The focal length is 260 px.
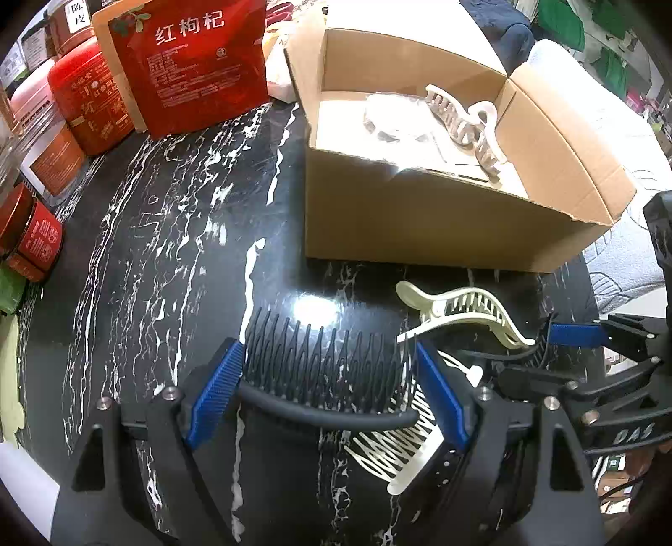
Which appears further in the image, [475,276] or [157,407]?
[475,276]

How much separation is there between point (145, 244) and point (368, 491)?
0.247 metres

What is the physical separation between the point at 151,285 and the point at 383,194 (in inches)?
6.84

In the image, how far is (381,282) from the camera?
0.173 meters

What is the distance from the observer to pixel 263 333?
0.150 meters

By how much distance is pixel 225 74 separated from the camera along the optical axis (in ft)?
0.624

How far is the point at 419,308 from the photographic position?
16.1 centimetres

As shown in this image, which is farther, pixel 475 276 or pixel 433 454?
pixel 475 276

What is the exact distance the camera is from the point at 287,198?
0.654 ft

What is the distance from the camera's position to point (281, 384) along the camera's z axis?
136mm

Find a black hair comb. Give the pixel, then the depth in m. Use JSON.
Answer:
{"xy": [324, 374], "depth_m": 0.144}

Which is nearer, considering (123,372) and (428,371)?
(428,371)

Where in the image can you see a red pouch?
(192, 63)

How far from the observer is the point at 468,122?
0.211 meters

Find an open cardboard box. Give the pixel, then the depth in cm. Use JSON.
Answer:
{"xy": [420, 218], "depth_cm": 12.8}

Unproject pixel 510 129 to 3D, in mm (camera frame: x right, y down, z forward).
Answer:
(235, -182, 231)

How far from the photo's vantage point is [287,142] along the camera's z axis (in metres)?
0.228

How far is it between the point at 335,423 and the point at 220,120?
0.303m

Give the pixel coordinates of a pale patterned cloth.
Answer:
(621,260)

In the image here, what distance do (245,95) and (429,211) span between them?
0.238 metres

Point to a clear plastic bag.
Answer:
(391, 113)

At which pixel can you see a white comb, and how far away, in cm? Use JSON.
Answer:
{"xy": [403, 453], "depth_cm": 11.9}

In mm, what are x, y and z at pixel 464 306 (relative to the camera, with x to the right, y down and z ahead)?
(92, 24, 153)
